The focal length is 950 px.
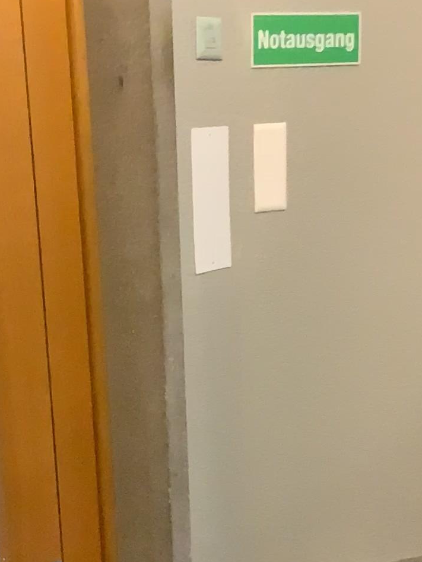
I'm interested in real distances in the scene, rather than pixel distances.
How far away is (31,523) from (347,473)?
0.90 meters

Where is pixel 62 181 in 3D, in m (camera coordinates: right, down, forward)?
(-0.33, -0.22, 2.10)

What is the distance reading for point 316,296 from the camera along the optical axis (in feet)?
8.03

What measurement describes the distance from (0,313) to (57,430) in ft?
1.13

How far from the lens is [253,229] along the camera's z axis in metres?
2.34

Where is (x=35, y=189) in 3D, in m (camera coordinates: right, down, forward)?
(-0.38, -0.20, 2.06)

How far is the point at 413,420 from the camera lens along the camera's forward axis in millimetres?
2622

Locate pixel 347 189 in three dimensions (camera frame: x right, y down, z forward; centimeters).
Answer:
(34, -23, 244)

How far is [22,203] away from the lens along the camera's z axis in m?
2.00

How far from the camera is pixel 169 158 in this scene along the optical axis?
212 centimetres

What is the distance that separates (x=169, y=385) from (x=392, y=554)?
3.19 feet

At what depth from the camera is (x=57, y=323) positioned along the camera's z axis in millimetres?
2129

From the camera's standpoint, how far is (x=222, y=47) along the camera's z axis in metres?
2.23

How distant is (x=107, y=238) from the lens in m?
2.12

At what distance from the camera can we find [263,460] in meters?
2.46
